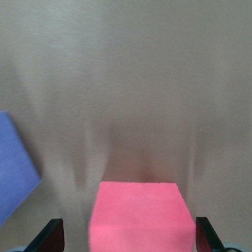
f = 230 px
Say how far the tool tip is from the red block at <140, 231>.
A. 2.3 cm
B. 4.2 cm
B. 4.2 cm
